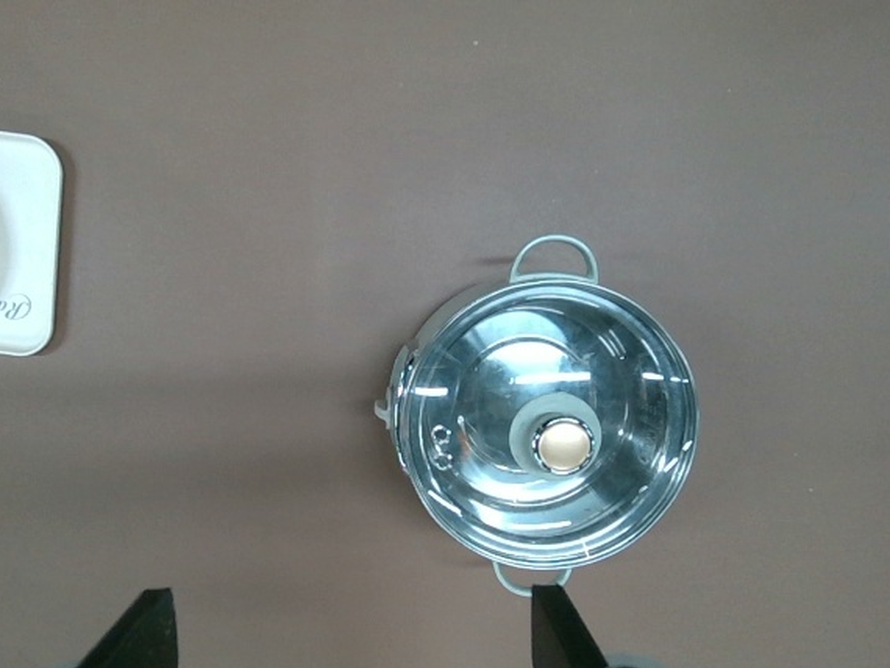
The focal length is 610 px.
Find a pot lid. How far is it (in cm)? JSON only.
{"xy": [548, 414], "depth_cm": 44.4}
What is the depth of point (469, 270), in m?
0.603
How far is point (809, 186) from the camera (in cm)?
58.2
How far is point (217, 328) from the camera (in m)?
0.619
